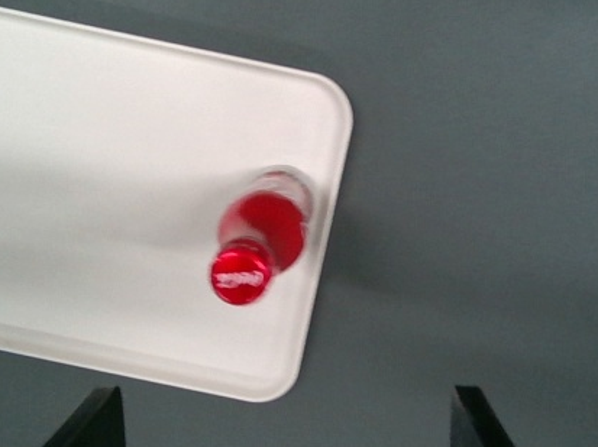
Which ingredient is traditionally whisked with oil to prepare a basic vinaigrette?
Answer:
Vinegar.
how far left right up down to get on the tray at 36,148
Answer:
207 mm to the left and 62 mm up should do it.
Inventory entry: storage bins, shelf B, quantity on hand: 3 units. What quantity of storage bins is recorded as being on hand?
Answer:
The recorded quantity on hand is 3 units.
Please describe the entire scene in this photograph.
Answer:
A white rectangular tray with rounded corners lies on a dark grey surface and extends beyond the left edge of the view. A bottle with a red cap and red contents or labelling stands on it near its right end. Two dark gripper tips are visible along the bottom edge of the image.
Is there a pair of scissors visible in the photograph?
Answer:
No, there is not.
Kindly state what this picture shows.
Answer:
The picture shows a red-capped bottle on a white tray, which rests on a dark grey surface.
